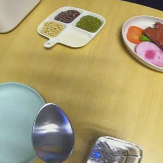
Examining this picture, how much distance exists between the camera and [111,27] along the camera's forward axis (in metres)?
0.48

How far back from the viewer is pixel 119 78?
0.39 meters

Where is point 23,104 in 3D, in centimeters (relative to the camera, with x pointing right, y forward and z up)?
(-12.6, 35.6, -5.6)

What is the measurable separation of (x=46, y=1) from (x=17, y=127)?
54.5cm

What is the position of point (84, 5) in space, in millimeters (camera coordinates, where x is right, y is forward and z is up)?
(21, 558, 309)

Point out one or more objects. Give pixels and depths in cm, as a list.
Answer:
- shiny metal spoon (52, 133): 14.1 cm
- smooth pale-green round plate (2, 125): 33.3 cm

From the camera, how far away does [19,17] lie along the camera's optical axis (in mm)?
496

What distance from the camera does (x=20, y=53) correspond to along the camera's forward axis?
44.9cm

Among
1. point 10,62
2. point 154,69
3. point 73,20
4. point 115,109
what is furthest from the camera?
point 73,20

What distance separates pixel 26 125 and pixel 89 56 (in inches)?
9.51

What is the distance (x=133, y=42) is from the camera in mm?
435

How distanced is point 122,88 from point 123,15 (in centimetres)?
30.9

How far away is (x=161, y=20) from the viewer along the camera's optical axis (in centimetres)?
45.0

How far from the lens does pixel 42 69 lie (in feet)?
1.35

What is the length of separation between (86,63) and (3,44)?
26.5 centimetres

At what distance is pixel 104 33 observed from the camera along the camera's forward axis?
468 mm

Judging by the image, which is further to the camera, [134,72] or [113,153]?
[134,72]

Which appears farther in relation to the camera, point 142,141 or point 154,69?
point 154,69
